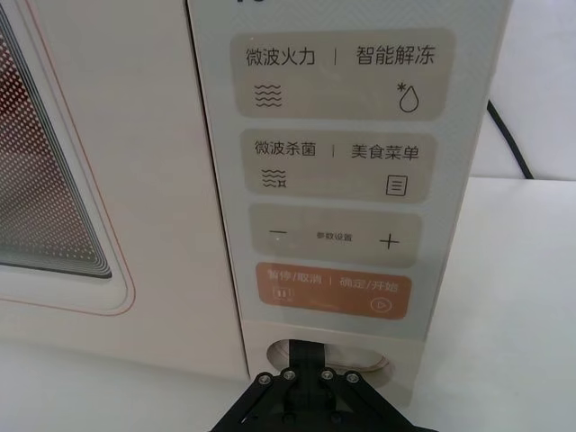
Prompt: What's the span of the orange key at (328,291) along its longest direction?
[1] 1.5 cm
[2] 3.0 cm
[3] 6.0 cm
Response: 3

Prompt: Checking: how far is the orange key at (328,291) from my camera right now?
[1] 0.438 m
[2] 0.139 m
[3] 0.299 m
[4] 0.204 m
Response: 2

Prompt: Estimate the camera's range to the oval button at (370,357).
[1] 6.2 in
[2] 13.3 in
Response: 1

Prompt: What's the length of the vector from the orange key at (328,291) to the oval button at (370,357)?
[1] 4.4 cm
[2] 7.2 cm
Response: 1

